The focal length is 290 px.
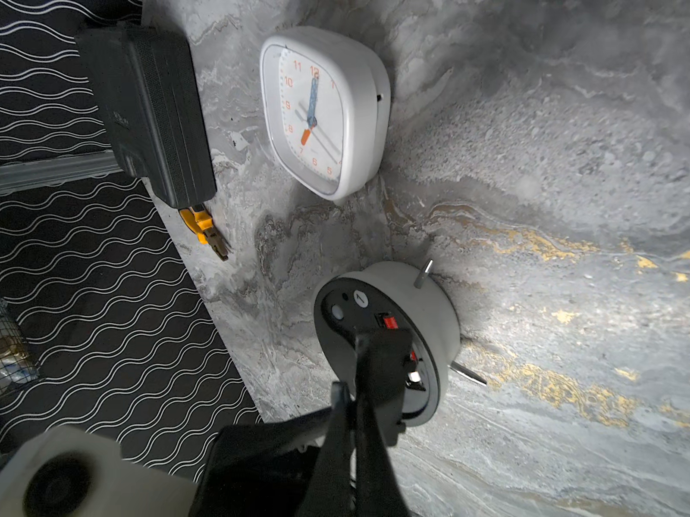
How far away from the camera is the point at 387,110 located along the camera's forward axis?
0.591ft

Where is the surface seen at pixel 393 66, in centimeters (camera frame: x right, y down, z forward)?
(3.1, -11.5, 18.2)

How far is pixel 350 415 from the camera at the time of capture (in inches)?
3.40

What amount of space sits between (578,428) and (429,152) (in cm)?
19.3

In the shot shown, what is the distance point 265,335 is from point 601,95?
0.500 metres

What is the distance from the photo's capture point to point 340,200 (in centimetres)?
26.0

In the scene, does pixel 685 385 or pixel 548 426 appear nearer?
pixel 685 385

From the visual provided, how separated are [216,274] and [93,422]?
15.54 inches

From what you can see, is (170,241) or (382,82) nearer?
(382,82)

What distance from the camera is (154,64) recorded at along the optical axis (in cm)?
32.0

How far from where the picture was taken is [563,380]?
7.01 inches

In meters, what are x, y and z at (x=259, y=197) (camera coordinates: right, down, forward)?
(-0.102, -0.069, 0.353)

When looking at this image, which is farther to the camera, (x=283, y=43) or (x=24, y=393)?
(x=24, y=393)

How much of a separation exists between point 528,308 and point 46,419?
838mm

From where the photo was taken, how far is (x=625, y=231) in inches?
5.18

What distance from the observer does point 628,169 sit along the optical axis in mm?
124

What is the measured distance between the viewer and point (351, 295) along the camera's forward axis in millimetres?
212

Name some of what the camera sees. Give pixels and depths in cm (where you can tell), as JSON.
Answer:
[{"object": "thin black plate", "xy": [379, 358], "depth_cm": 9.7}, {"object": "red battery", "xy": [387, 321]}, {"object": "round alarm", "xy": [426, 309], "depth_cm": 19.2}]
